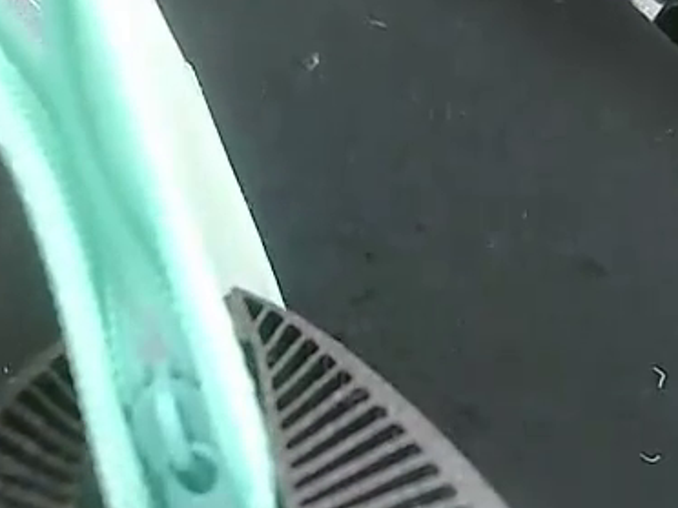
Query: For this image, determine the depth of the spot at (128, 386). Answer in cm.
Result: 10.1cm
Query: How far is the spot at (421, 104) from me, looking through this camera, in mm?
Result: 367mm
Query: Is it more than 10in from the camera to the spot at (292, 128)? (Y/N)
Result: Y
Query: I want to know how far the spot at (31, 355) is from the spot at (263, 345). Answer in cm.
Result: 16.7cm
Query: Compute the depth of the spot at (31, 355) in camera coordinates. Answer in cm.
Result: 25.7cm
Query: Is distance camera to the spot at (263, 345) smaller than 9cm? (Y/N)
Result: N
